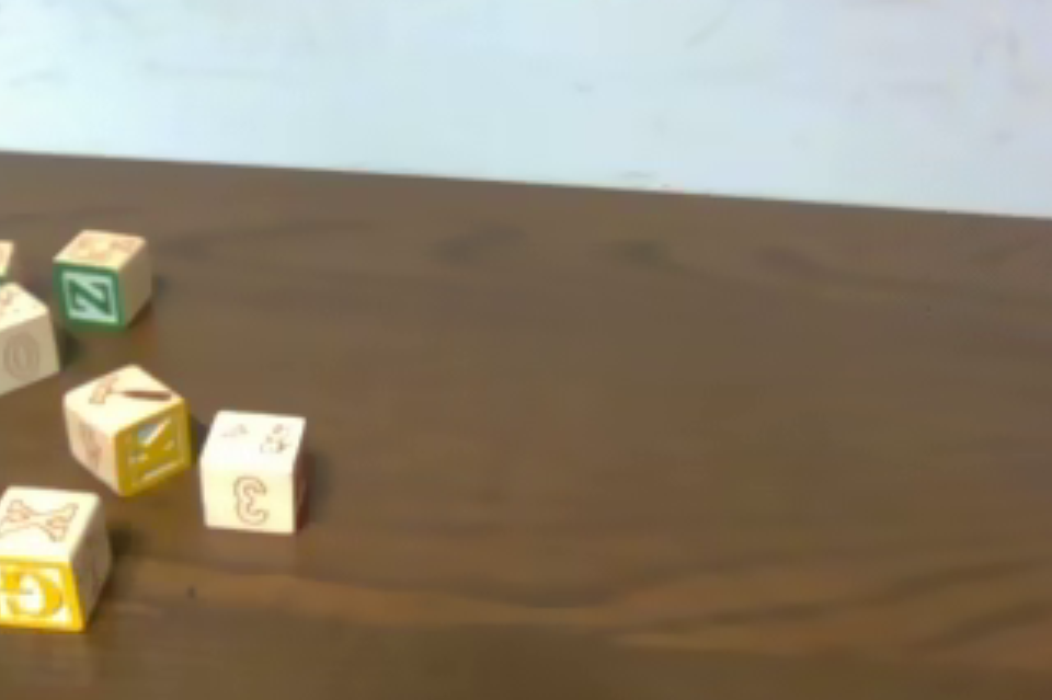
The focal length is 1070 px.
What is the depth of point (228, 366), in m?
0.438
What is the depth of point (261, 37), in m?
0.551
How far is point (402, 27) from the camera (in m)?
0.545
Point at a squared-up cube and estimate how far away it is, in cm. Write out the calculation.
Position in the image: (44, 557)
Endpoints: (41, 488), (41, 626)
Apparent size = 626 - 488 = 138 px
Actual size ~ 4.1 cm
Depth = focal length * actual size / apparent size = 1070 * 4.1 / 138 = 31.8 cm
